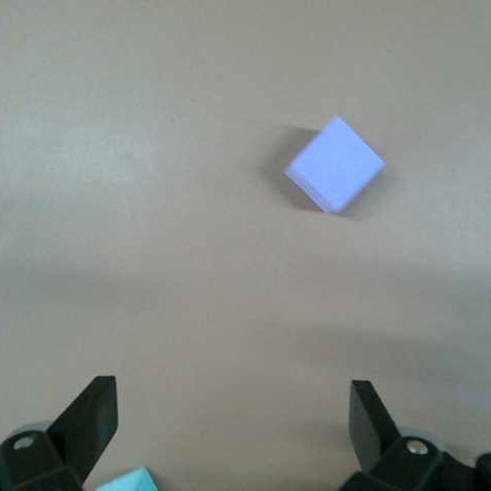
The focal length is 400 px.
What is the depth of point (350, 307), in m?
0.424
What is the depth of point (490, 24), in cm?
39.7
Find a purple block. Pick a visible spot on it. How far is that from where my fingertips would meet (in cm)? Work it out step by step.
Where the fingertips would meet: at (234, 399), depth ≈ 16.4 cm
Purple block: at (336, 164), depth ≈ 34.8 cm
Ahead = object depth − fingertip depth = 34.8 − 16.4 = 18.4 cm
Right of the fingertips ≈ 7.8 cm
Down from the fingertips ≈ -13.7 cm
Total distance = √(ahead² + right² + down²) = √(18.4² + 7.8² + (-13.7)²) = 24.2 cm
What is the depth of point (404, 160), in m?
0.410
